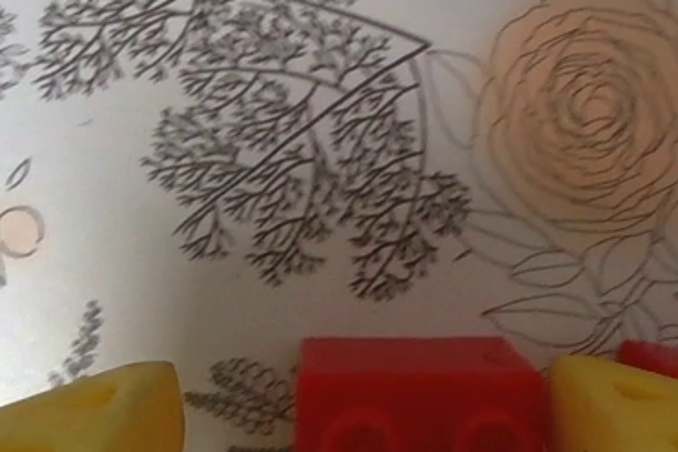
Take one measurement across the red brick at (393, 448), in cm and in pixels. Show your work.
Physical span ≈ 3.1 cm
Endpoints: (296, 448), (545, 448)
Span in pixels = 545 − 296 = 249 px
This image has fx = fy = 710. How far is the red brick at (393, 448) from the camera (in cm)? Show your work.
Depth = focal length × physical span / span in pixels = 710 × 3.1 / 249 = 8.8 cm
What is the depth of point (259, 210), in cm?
10.8
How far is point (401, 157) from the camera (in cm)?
10.9
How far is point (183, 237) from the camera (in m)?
0.107
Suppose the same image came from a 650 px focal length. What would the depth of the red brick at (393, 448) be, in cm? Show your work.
Depth = focal length × physical span / span in pixels = 650 × 3.1 / 249 = 8.1 cm
